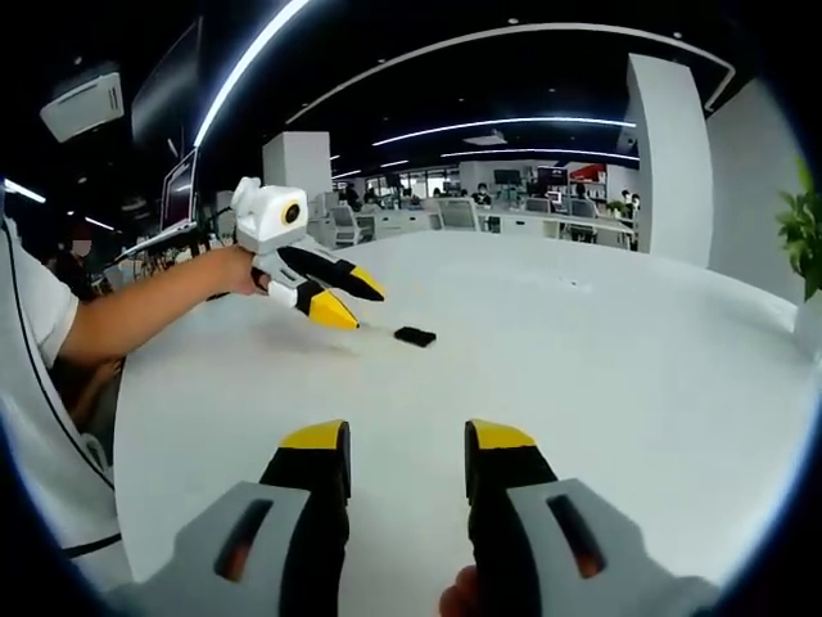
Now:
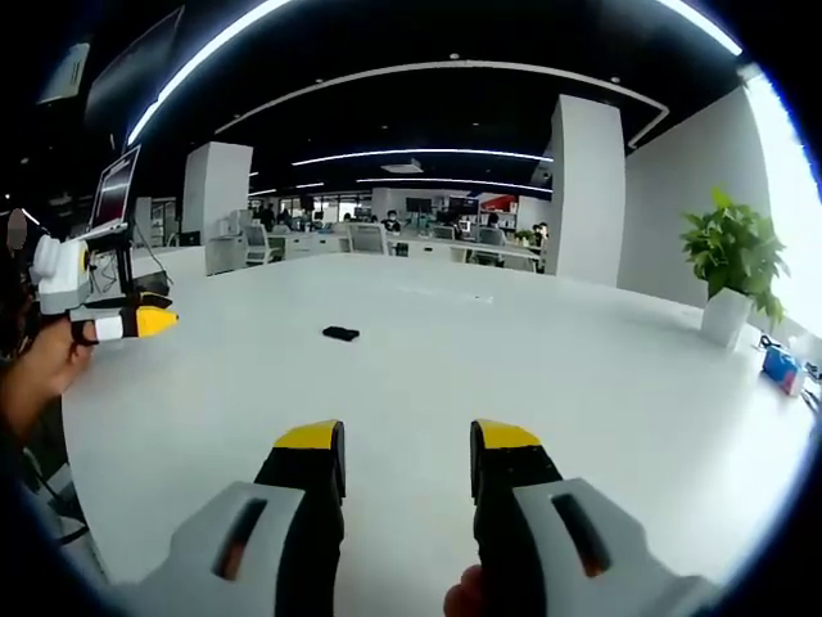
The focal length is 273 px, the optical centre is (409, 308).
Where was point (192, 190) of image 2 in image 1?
[272, 179]
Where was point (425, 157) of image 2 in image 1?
[506, 128]
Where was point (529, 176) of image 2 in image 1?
[615, 143]
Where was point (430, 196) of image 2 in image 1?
[518, 167]
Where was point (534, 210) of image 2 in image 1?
[624, 179]
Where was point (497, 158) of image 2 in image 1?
[579, 125]
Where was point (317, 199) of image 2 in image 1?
[404, 177]
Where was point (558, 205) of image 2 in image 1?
[646, 174]
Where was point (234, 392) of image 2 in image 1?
[280, 408]
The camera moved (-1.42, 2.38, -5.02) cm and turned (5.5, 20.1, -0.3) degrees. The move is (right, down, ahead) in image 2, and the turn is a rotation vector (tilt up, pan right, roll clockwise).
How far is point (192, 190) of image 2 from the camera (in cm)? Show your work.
Same point in image 1: (272, 179)
Lens distortion: too large to triangulate
Estimated depth ≈ 337.4 cm
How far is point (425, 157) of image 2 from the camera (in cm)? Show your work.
Same point in image 1: (506, 128)
Lens distortion: too large to triangulate
Estimated depth ≈ 462.5 cm
